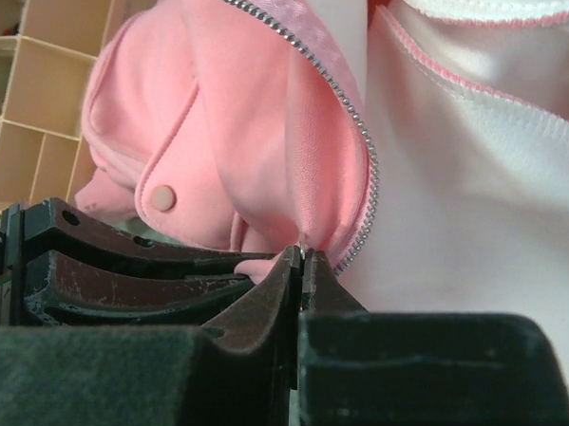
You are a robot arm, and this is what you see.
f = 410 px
- Depth to the spot at pixel 83,357, please.
- Its depth is about 3.5cm.
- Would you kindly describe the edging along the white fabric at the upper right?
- A pink stitched border
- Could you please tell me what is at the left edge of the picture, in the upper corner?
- It is a tan, box-like organizer divided into compartments.
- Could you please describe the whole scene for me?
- A dark gripper is pinching a bunched-up pink and white garment. The pink part has a metallic zipper edge, and the white fabric spreads out to the right. Part of a tan, divided organizer is visible at the upper left.
- What depth would a depth sensor at the camera report for the point at 374,177?
- It's about 14.0cm away.
- Which of the spot at pixel 167,227 and the spot at pixel 141,146 is the camera farther from?
- The farther one is the spot at pixel 141,146.
